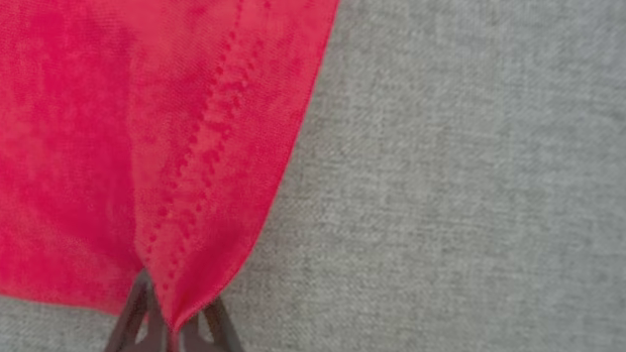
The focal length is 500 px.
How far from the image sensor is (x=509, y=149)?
0.357 feet

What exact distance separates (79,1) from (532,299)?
10.7 cm

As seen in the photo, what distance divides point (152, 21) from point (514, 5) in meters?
0.070

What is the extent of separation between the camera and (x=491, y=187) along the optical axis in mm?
108

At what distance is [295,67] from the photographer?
9.9cm

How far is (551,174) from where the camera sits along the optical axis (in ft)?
0.362

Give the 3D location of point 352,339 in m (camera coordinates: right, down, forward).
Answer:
(0.008, 0.033, 0.102)

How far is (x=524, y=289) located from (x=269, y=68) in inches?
2.62

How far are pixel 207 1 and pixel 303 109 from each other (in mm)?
28

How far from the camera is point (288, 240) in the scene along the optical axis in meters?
0.098

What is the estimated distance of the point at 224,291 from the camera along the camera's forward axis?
95mm

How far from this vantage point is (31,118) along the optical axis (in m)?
0.090

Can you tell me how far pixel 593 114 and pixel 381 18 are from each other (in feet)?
0.150

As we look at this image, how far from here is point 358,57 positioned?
104 millimetres

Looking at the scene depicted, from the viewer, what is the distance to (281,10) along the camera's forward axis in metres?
0.099

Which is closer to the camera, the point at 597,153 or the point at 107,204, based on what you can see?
the point at 107,204

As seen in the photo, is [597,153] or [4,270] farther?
[597,153]

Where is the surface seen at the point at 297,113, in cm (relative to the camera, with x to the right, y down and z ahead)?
(-0.3, -1.2, 9.9)

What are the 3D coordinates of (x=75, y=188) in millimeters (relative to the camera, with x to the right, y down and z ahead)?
(-46, 2, 91)
